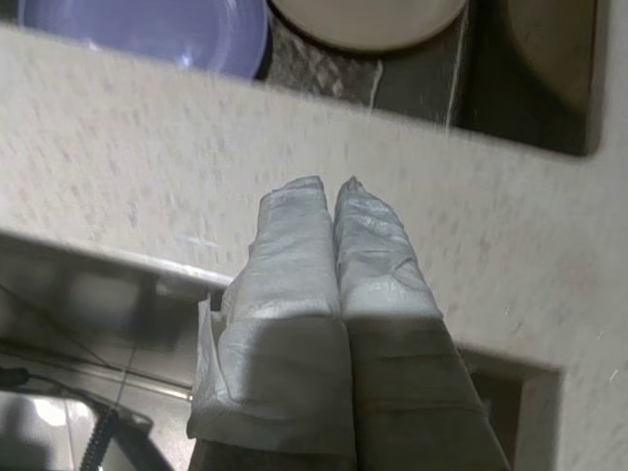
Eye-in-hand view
Is pixel (321, 6) nearer to the camera than pixel (414, 222), or the other way round?
1: pixel (321, 6)
2: pixel (414, 222)
2
What depth would a depth sensor at the camera report for pixel (593, 226)?
1: 0.030 meters
2: 0.063 meters
3: 0.135 meters
4: 0.288 meters
4
What distance separates pixel (603, 227) from the camera?
1: 0.061 meters
2: 0.628 meters
3: 0.132 meters
4: 0.288 meters
4
Range to pixel (8, 235)?
1: 0.256 meters
2: 0.143 meters
1
